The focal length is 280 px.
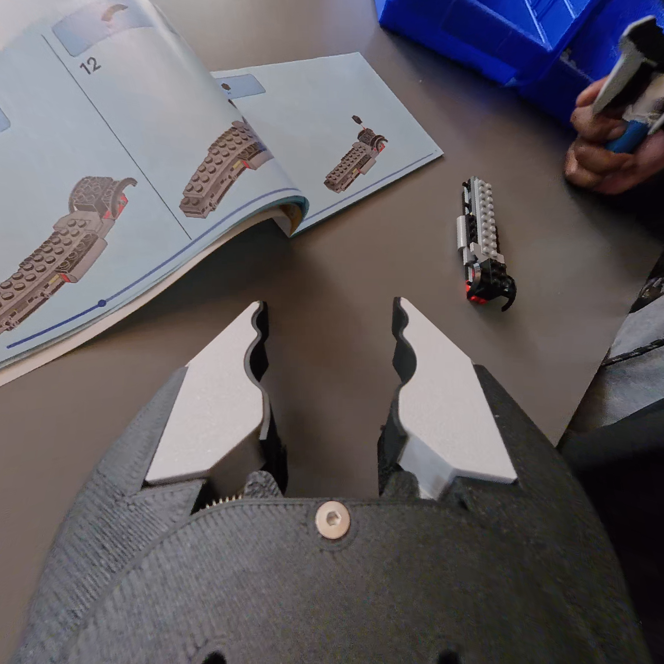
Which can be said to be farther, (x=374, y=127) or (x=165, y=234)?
(x=374, y=127)

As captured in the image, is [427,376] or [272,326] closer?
[427,376]

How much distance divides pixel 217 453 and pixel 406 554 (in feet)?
0.146

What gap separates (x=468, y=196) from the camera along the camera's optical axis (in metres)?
0.248

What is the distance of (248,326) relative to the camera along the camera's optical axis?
11.1 centimetres

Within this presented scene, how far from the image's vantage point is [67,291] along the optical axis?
0.120 meters

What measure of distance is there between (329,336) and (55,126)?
0.161 meters

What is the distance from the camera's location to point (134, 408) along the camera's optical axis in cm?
11.9

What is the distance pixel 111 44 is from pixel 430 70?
320 mm

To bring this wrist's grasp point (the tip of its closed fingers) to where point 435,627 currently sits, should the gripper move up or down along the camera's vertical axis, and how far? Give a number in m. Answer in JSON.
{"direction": "down", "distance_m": 0.058}

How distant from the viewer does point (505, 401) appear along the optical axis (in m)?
0.079

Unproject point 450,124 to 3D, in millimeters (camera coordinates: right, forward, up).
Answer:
(123, 289, 215)

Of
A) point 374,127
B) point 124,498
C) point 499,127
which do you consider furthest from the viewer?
point 499,127

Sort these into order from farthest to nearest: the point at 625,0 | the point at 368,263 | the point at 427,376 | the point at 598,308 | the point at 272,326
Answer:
the point at 625,0, the point at 598,308, the point at 368,263, the point at 272,326, the point at 427,376

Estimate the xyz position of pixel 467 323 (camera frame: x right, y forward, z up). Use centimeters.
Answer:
(10.1, 20.8, 0.6)

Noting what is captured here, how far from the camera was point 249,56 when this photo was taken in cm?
21.0

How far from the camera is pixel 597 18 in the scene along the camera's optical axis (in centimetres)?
47.2

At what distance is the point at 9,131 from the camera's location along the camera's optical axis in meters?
0.125

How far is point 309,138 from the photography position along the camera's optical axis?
0.205 metres

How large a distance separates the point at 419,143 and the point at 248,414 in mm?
286

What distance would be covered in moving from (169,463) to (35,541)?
0.278 ft

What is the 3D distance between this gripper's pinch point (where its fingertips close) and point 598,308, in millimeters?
303

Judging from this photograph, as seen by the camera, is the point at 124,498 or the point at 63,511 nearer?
the point at 124,498

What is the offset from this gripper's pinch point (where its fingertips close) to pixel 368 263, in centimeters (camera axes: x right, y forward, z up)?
(2.5, 3.9, 3.1)

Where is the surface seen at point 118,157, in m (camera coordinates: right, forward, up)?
(-0.096, 0.126, 0.079)

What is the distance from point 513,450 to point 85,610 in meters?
0.086

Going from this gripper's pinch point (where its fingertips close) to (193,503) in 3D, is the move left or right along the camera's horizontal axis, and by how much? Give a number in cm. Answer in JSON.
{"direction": "left", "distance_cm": 2.8}
